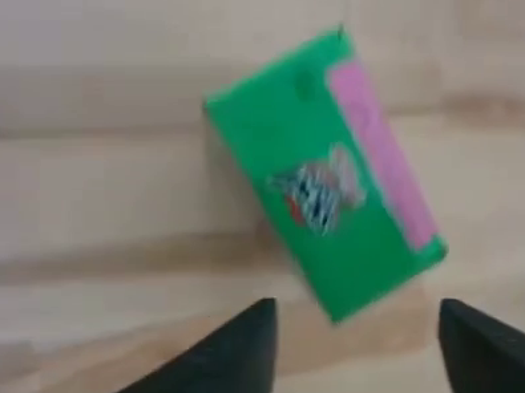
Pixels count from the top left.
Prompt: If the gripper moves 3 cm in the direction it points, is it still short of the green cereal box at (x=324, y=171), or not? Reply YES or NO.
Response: NO

